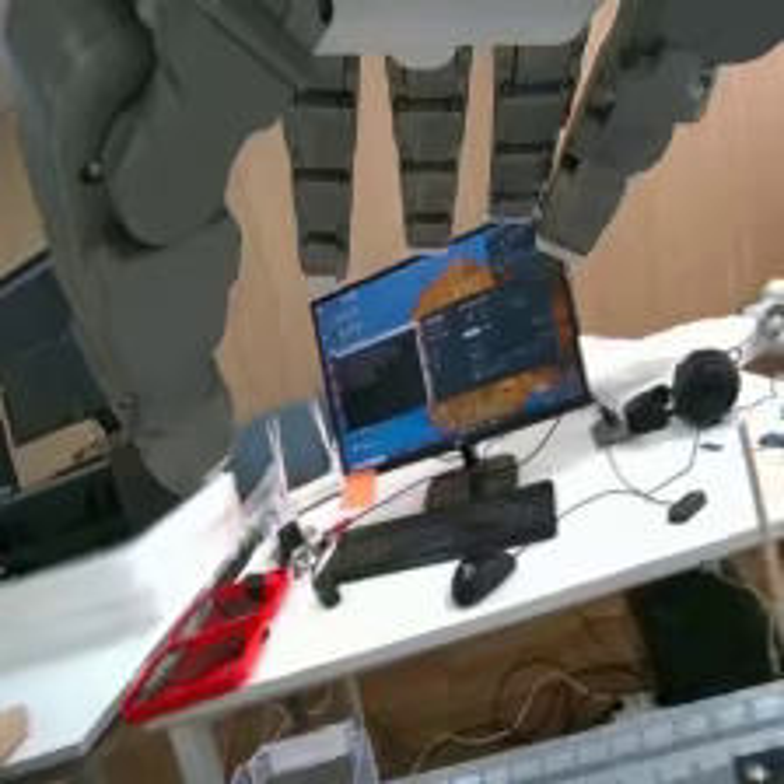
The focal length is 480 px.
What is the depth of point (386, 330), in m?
1.050
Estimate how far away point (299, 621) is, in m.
0.817
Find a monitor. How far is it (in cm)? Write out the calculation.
Location: (467, 344)
Opposite edges: (328, 387), (573, 303)
Apparent span = sqrt((573 - 328)^2 + (387 - 303)^2) = 259 px
Physical span: about 53.8 cm
Distance = focal length * physical span / apparent span = 480 * 53.8 / 259 = 99.7 cm
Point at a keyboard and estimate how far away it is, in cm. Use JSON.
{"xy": [523, 516], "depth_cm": 81.8}
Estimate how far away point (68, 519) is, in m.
1.059
